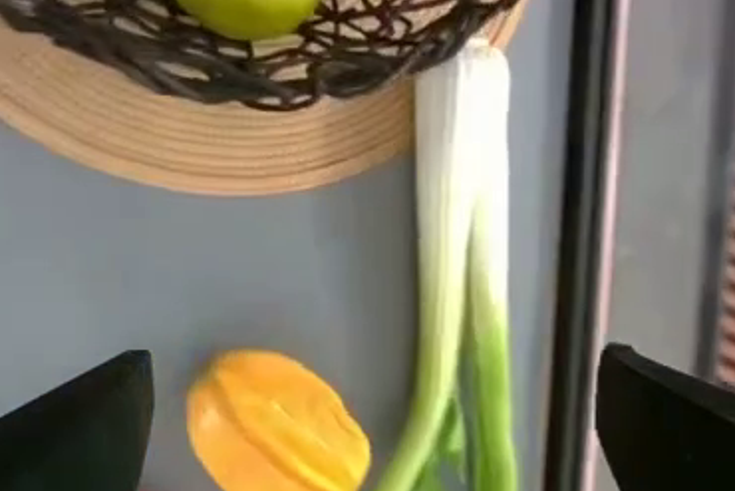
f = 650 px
(1) If the leek @ (459, 299) were reflected across the gripper in the camera view, which side of the gripper would it end up on, right or left?
A: right
B: left
Solution: B: left
(2) Suppose you tipped the photo onto its side so its top edge faced right. Which of the lemon @ (275, 436) or the leek @ (459, 299) would sit nearer the left edge?
A: the leek
B: the lemon
Solution: B: the lemon
(3) Suppose the lemon @ (275, 436) is to be moved into the leek @ (459, 299)'s column of the photo. Is the needed shift toward the right?
A: no
B: yes
Solution: B: yes
